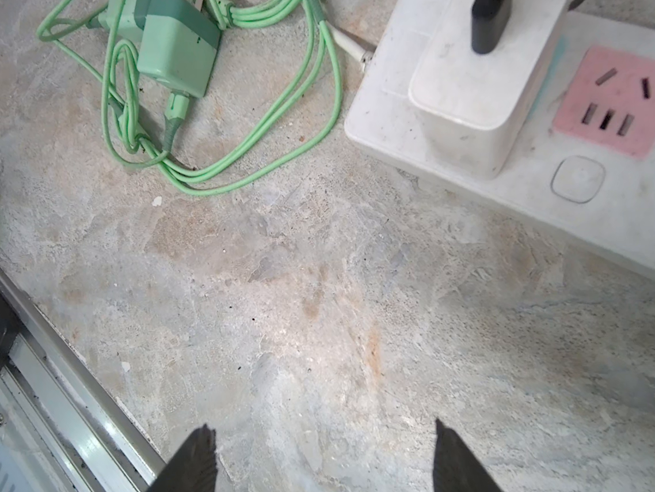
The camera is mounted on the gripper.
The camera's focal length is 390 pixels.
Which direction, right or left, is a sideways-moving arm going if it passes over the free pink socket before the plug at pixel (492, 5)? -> left
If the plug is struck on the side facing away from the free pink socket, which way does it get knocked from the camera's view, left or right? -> right
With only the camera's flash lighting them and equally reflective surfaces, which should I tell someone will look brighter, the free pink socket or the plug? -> the plug
